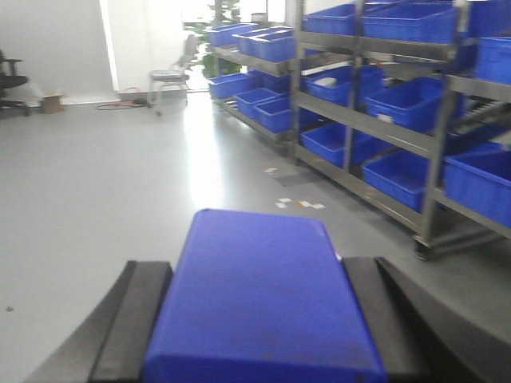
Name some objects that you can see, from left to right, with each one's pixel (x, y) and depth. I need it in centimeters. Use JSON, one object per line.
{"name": "blue plastic bin", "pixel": [247, 105], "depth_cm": 334.9}
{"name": "blue plastic bin", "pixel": [251, 298], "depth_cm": 8.8}
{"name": "blue plastic bin", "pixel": [275, 116], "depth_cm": 301.5}
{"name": "blue plastic bin", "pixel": [279, 46], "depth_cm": 289.7}
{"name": "blue plastic bin", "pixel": [327, 141], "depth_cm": 292.3}
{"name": "blue plastic bin", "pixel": [340, 19], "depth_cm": 218.1}
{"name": "blue plastic bin", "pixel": [402, 175], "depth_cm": 231.7}
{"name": "blue plastic bin", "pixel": [414, 104], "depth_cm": 225.4}
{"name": "blue plastic bin", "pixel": [433, 21], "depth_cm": 172.0}
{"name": "gray metal shelf rack", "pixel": [442, 57], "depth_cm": 164.5}
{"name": "blue plastic bin", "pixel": [481, 183], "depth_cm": 146.3}
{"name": "blue plastic bin", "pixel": [494, 57], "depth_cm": 147.7}

